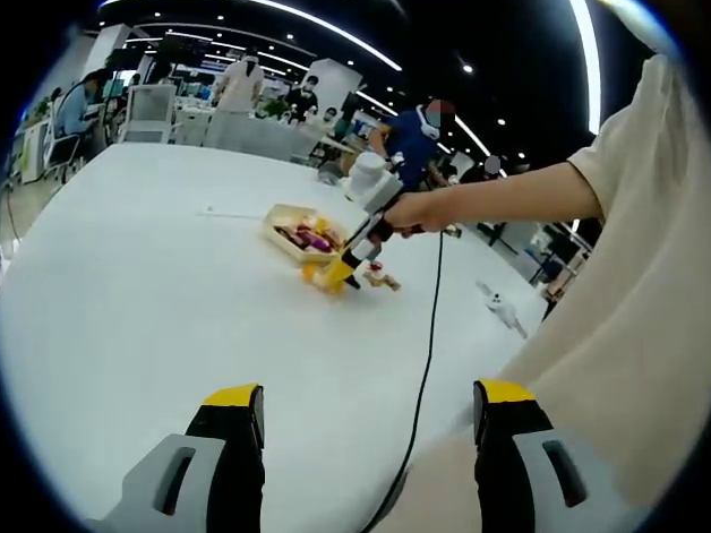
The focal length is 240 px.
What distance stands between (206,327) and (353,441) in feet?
0.704

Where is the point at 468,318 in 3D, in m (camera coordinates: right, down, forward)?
(0.287, 0.132, 0.555)

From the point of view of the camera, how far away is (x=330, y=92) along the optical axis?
4444mm

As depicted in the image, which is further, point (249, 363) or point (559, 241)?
point (559, 241)

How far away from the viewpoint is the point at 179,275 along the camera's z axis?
0.278m

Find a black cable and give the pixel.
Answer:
[430,349]

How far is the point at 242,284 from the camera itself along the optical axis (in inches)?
12.95

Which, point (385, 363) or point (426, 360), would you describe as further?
point (426, 360)

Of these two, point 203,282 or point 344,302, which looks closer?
point 203,282

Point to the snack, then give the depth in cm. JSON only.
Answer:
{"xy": [330, 272], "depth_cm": 37.8}

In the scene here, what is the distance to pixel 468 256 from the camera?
107.5cm

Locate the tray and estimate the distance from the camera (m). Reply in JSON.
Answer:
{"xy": [281, 221], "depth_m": 0.521}

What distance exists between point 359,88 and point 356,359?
250.88 inches

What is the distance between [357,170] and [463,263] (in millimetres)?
788

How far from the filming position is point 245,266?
1.191ft

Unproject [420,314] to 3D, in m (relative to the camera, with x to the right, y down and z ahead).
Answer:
(0.134, 0.098, 0.476)

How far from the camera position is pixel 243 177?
671mm

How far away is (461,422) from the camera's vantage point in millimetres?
277

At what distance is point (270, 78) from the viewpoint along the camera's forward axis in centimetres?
429.2

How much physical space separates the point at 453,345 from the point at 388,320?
150 mm
